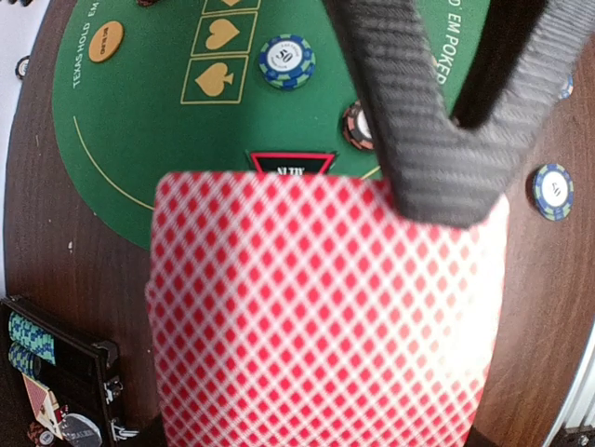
Shift the hand to face the blue-edged chip at (552, 182): how much over and up or down? Use inches. Format: JSON Positive means right and down. -> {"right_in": 7.4, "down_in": -1.8}
Distance from the jaw tips to the blue-edged chip at (552, 182) along the approach axis? Use inches. Format: JSON -> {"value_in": 4.9}
